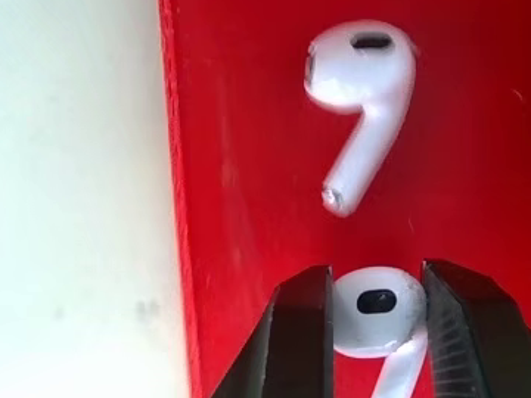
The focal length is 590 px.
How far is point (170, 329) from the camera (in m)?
0.13
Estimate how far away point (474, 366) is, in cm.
6.9
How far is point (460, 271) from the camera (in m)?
0.09
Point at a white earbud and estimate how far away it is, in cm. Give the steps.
Position in the image: (362, 65)
Endpoints: (359, 22), (359, 202)
Apparent size = 202 - 22 = 180 px
Real size: about 3.6 cm
Depth = focal length * real size / apparent size = 590 * 3.6 / 180 = 11.8 cm
